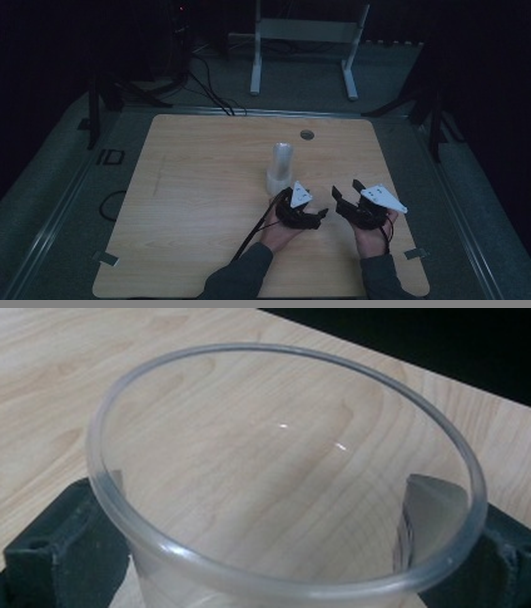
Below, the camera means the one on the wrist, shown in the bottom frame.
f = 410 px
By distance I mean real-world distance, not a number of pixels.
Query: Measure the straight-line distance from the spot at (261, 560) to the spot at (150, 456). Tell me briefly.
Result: Looks like 7.9 cm.
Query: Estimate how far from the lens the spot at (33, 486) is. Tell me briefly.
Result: 17.9 cm from the camera.
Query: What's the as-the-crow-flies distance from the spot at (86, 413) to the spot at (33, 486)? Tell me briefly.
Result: That's roughly 6.3 cm.
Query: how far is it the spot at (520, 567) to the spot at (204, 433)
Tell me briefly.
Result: I get 8.6 cm.
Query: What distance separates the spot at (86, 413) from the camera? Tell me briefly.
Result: Roughly 22.8 cm from the viewpoint.
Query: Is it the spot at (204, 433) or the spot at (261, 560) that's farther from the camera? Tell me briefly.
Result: Looks like the spot at (261, 560).
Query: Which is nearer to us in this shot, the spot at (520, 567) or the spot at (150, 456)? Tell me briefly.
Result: the spot at (520, 567)
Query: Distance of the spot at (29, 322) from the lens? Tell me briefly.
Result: It's about 30.7 cm away.
